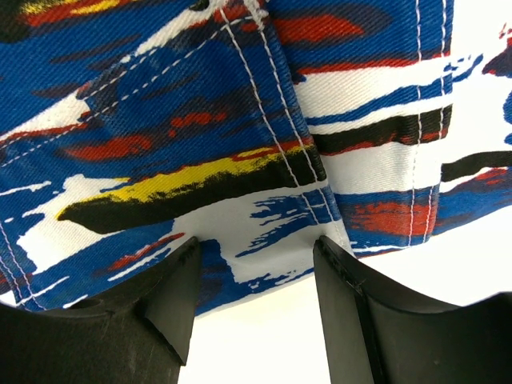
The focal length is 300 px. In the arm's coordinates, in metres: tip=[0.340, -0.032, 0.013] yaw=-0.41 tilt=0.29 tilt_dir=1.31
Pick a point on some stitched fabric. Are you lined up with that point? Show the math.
Stitched fabric: pixel (241, 160)
Going straight down, the gripper lands at: (255, 234)
Gap right in the image ≈ -0.004 m
Gap up in the image ≈ 0.049 m
Image right, in the arm's axes = (cos(yaw), sin(yaw)) = (cos(-0.41), sin(-0.41)) = (0.917, -0.399)
Image up, in the arm's axes = (-sin(yaw), cos(yaw)) = (0.399, 0.917)
Move = gap right × image right + gap up × image up = -0.004 × (0.917, -0.399) + 0.049 × (0.399, 0.917) = (0.016, 0.047) m
Goal = tip + move = (0.340, -0.032) + (0.016, 0.047) = (0.356, 0.015) m
Distance to move = √(0.016² + 0.047²) = 0.050 m
Lined up (within 0.02 m)? 0.050 ≥ 0.02, so no
